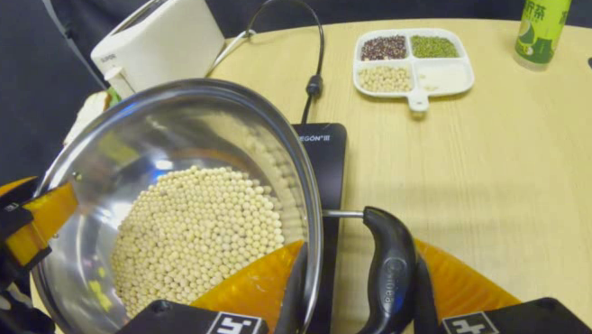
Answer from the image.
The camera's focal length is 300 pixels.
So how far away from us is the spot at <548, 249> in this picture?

17.4 centimetres

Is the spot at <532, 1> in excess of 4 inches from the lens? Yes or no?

Yes

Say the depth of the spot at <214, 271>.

18.9 centimetres

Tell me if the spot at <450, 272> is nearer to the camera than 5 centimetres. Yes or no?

No

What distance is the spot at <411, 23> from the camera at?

40.4 centimetres

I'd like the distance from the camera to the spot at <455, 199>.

23.8 centimetres

